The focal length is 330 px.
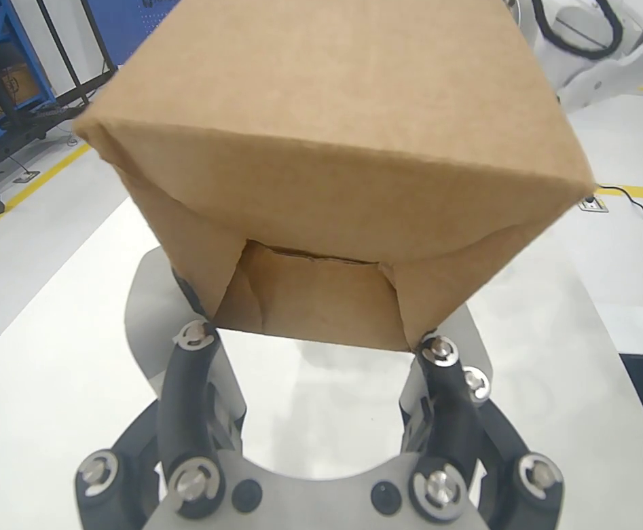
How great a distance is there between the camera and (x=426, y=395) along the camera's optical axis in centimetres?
8.6

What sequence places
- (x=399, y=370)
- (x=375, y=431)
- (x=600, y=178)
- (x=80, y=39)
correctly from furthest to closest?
(x=80, y=39)
(x=600, y=178)
(x=399, y=370)
(x=375, y=431)

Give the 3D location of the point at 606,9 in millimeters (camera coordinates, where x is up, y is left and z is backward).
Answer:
(168, -188, -195)

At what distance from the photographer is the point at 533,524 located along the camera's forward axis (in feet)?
0.202

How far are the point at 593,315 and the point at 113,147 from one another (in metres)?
0.418

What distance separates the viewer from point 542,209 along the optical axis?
0.052 m

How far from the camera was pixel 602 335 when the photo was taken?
0.998 ft

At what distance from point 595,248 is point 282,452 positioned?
1.489 m

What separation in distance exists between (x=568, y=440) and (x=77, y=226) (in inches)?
70.82

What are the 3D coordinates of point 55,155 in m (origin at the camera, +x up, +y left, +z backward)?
(0.697, 1.684, -1.963)

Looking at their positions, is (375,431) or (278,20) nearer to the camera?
(278,20)

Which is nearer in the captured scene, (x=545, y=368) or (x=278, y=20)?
(x=278, y=20)

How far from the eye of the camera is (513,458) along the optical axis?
0.074 meters

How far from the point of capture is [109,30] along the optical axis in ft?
9.091

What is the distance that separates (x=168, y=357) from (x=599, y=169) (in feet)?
7.080

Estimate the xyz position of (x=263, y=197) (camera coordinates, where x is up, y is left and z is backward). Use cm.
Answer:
(1.2, 1.1, -5.9)

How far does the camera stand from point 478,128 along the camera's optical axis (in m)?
0.051

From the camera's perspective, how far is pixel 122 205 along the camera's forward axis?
0.459 meters

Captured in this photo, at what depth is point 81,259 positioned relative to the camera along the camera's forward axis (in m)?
0.382

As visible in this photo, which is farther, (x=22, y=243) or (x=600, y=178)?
(x=600, y=178)

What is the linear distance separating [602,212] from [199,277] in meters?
1.804

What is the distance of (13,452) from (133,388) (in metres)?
0.097

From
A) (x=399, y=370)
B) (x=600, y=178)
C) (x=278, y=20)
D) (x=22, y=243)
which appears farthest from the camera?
(x=600, y=178)
